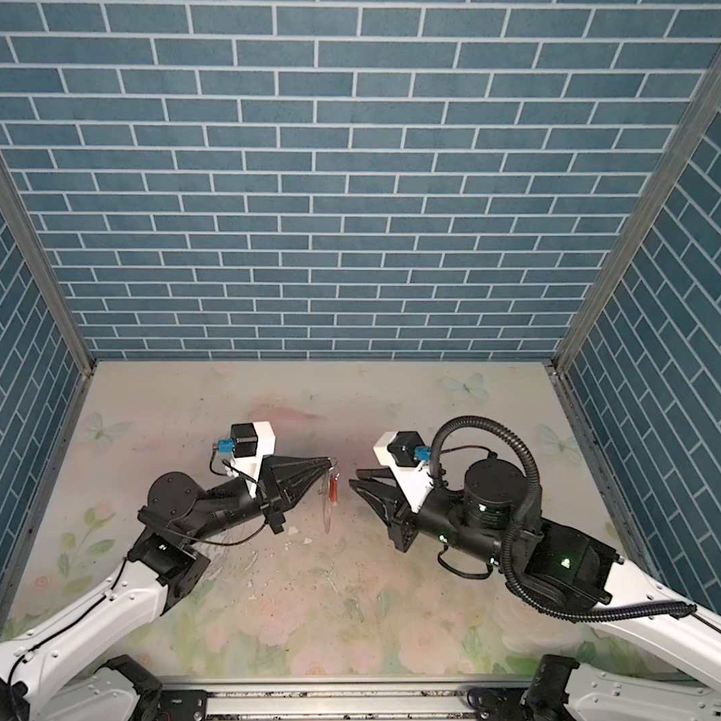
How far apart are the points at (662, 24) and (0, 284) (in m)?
1.167
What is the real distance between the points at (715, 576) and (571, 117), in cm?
79.5
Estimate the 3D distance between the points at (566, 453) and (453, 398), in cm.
26.4
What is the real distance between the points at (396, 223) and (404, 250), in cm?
6.5
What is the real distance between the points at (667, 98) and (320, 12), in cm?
58.5
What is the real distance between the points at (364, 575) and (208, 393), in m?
0.555
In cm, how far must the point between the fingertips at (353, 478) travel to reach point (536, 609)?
25.7
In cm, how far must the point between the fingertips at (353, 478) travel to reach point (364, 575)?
32.1
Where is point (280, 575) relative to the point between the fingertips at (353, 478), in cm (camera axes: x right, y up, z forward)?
-10.7, -20.9, 24.2
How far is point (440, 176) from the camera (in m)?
0.918
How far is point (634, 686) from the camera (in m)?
0.588
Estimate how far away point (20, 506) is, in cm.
98.2
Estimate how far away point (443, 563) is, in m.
0.577
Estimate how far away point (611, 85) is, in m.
0.806
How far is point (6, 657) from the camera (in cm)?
44.0
